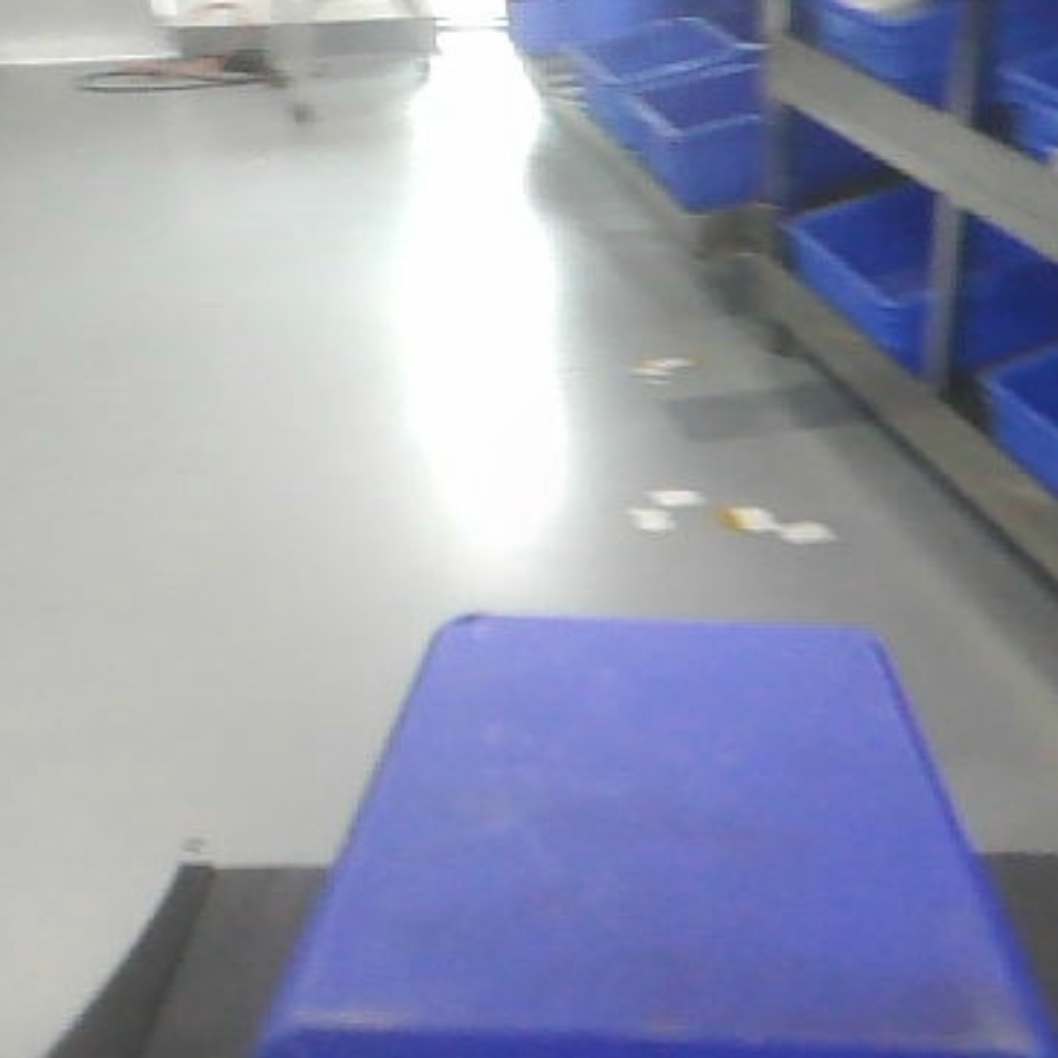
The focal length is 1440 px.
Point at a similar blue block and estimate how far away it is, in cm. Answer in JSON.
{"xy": [658, 1018], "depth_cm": 7.9}
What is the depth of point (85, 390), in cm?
257.6
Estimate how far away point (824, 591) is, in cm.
200.9
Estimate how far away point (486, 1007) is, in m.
0.08
